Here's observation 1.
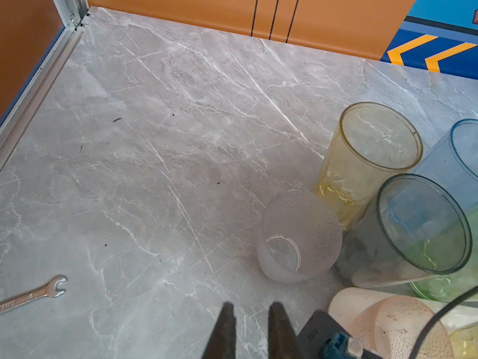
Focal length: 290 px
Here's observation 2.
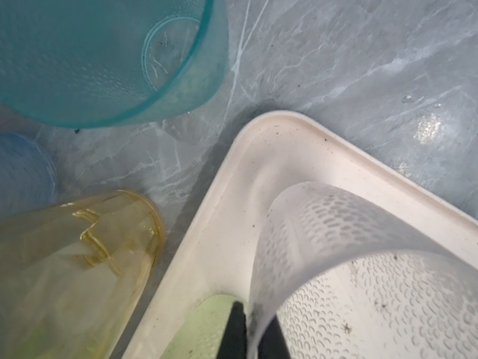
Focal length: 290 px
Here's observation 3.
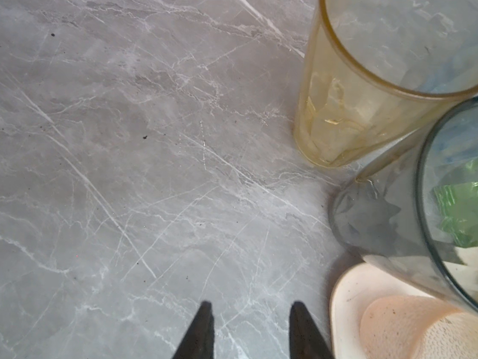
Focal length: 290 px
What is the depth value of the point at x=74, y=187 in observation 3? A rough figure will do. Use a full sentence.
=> The point at x=74, y=187 in observation 3 sits 243 mm from the camera.
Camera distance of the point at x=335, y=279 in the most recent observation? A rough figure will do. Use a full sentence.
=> Along the camera's viewing axis, the point at x=335, y=279 in the most recent observation is 233 mm out.
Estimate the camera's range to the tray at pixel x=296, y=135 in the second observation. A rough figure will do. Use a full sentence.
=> From where the picture was taken, the tray at pixel x=296, y=135 in the second observation is about 188 mm away.
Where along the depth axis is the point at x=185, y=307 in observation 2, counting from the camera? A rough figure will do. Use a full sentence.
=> The depth of the point at x=185, y=307 in observation 2 is 216 mm.
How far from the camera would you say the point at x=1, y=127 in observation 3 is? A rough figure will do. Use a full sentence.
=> The distance between the lens and the point at x=1, y=127 in observation 3 is 249 mm.
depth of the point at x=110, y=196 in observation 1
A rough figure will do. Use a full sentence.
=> The range from the camera to the point at x=110, y=196 in observation 1 is 368 mm.
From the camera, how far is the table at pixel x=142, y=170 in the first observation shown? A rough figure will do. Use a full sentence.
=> The distance between the lens and the table at pixel x=142, y=170 in the first observation shown is 388 mm.
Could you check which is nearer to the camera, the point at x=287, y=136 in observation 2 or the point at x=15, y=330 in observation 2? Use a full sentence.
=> Between the point at x=15, y=330 in observation 2 and the point at x=287, y=136 in observation 2, the nearer to the camera turns out to be the point at x=15, y=330 in observation 2.
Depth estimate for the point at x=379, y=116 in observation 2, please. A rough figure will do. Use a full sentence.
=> The picture puts the point at x=379, y=116 in observation 2 at a depth of 185 mm.
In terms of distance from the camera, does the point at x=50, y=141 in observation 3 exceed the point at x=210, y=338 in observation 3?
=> Yes.
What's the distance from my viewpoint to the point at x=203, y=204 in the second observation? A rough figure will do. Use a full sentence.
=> Looking through the camera, the point at x=203, y=204 in the second observation is about 194 mm away.
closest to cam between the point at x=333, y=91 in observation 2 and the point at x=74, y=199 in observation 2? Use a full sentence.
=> Checking the point at x=333, y=91 in observation 2 against the point at x=74, y=199 in observation 2, the one with less depth is the point at x=333, y=91 in observation 2.
